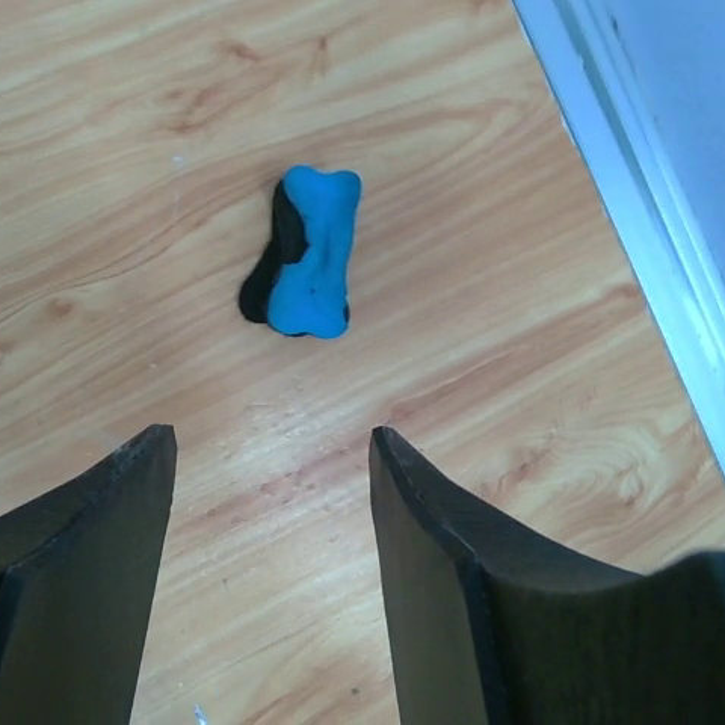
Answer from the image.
### If a visual-servo error is the pale metal rail near (660, 287)'s pixel position minus the black underside near (260, 290)'s, does the x part of that error point right or left?
right

### If you packed items into a bag while scanning the picture left to right, would the black underside near (260, 290) go in after the pale metal rail near (660, 287)?
no

